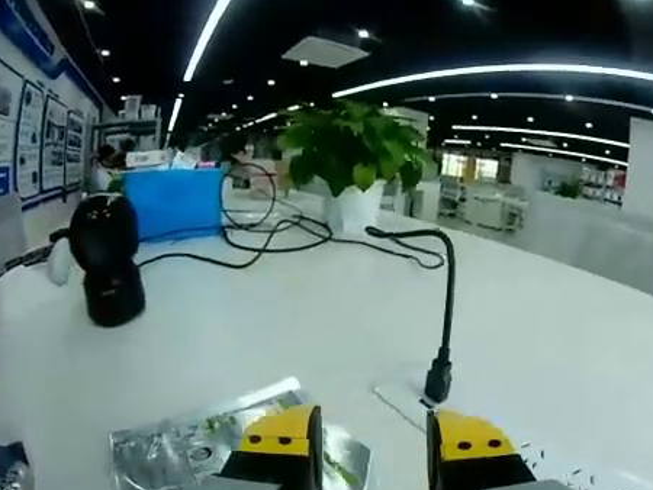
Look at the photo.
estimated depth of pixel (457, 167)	4.840 meters
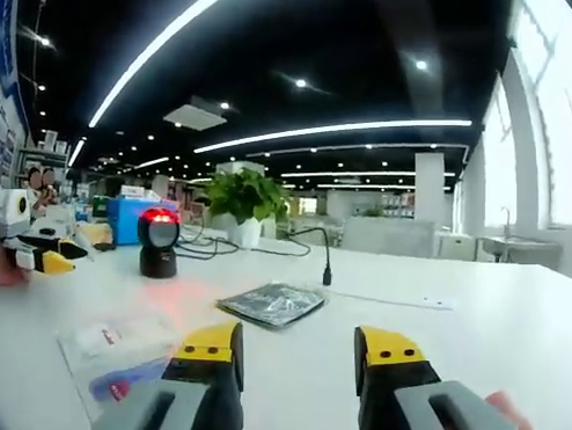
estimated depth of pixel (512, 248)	0.984 meters
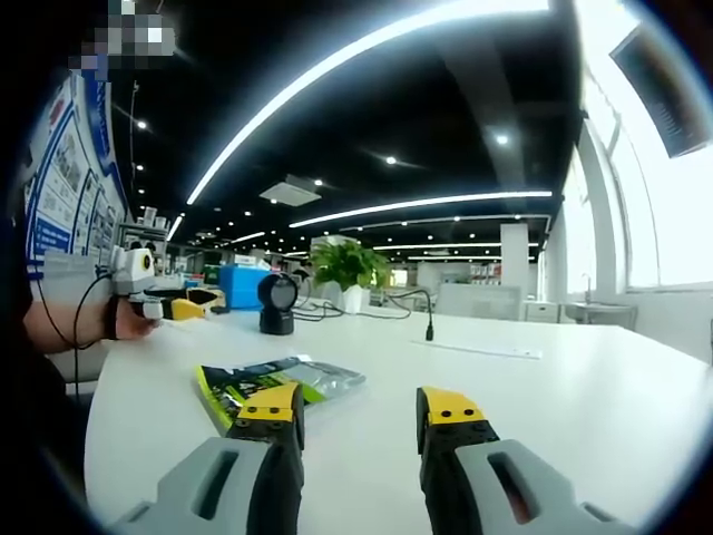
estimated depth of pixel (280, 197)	4.328 meters
